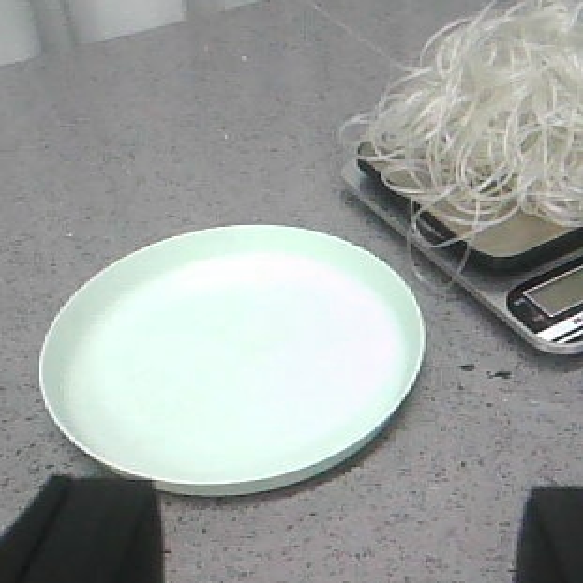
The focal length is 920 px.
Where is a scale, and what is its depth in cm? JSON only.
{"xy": [567, 287], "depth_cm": 45.8}
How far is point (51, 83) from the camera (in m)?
0.705
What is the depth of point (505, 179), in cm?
47.2
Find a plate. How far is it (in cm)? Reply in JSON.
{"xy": [229, 360], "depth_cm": 44.9}
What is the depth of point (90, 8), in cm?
76.2
